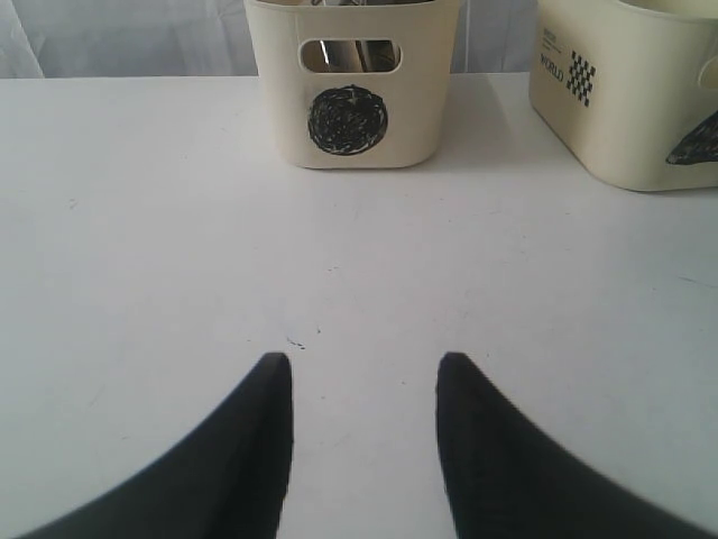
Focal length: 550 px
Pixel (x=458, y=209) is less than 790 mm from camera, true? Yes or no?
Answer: Yes
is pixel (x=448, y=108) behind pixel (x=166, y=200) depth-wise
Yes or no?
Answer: Yes
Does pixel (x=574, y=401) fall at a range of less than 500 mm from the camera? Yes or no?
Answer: Yes
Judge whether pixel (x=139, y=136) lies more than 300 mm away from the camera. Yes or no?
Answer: Yes
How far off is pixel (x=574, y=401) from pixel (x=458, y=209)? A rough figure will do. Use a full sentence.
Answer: The straight-line distance between pixel (x=458, y=209) and pixel (x=574, y=401) is 192 mm.
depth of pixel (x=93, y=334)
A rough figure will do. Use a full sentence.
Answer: The distance between the lens and pixel (x=93, y=334) is 342 mm.
